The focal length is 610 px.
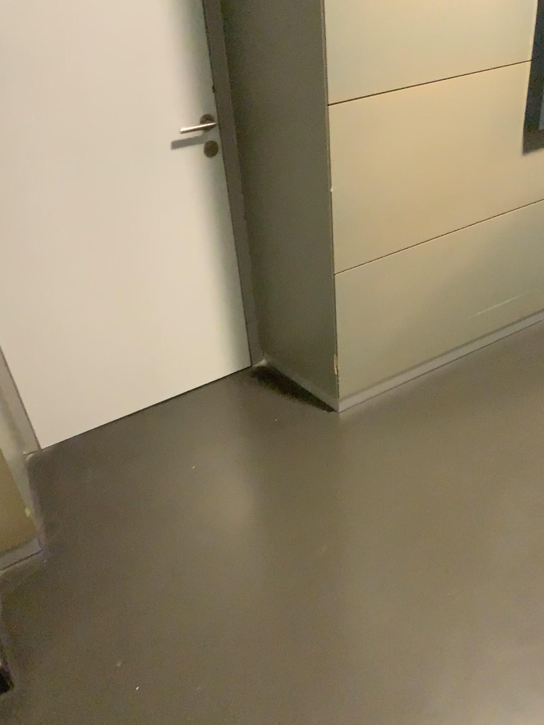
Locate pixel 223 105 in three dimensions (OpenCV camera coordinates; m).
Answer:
(-0.16, -0.84, 2.03)

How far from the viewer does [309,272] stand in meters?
2.02

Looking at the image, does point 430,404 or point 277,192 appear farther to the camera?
point 430,404

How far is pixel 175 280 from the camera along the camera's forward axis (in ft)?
7.32

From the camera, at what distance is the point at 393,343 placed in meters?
2.26

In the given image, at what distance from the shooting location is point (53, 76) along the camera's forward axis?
1734mm

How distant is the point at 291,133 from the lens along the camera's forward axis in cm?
180

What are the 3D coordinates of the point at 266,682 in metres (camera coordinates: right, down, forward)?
(-0.01, 0.77, 1.43)

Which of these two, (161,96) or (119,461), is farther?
(119,461)

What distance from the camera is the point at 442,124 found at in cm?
192

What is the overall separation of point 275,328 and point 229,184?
1.87 ft

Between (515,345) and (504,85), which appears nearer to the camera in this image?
(504,85)

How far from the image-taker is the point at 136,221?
205 cm

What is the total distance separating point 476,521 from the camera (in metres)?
1.79

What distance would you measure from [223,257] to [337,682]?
1.48m

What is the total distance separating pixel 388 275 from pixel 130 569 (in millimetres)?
1254

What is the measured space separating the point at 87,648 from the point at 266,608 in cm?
47

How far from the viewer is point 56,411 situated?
2209 mm

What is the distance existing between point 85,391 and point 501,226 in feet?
5.48

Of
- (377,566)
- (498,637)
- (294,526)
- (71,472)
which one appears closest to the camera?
(498,637)

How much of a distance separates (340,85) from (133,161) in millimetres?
706

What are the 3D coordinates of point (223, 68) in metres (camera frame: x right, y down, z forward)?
(-0.15, -0.93, 1.95)

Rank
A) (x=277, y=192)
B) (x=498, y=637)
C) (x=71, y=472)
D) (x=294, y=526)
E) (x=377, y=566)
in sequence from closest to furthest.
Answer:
(x=498, y=637), (x=377, y=566), (x=294, y=526), (x=277, y=192), (x=71, y=472)
